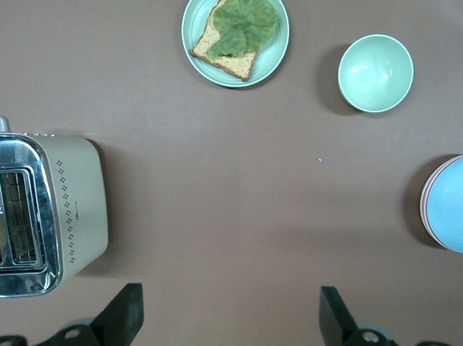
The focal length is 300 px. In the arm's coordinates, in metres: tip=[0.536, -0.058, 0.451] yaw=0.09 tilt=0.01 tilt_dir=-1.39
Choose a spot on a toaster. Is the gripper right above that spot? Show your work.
Toaster: at (48, 214)
Going straight down, the gripper lands at: (245, 197)
Error right in the image: about -0.290 m
Error up in the image: about 0.001 m
Image right, in the arm's axes = (cos(yaw), sin(yaw)) = (cos(0.09), sin(0.09)) = (0.996, 0.090)
Image up, in the arm's axes = (-sin(yaw), cos(yaw)) = (-0.090, 0.996)
Move = error right * image right + error up * image up = -0.290 * (0.996, 0.090) + 0.001 * (-0.090, 0.996) = (-0.289, -0.025) m
New position = tip + move = (0.536, -0.058) + (-0.289, -0.025) = (0.247, -0.083) m
Length of the move = sqrt((-0.289)^2 + (-0.025)^2) = 0.290 m
Lined up (within 0.02 m)? 0.290 >= 0.02, so no
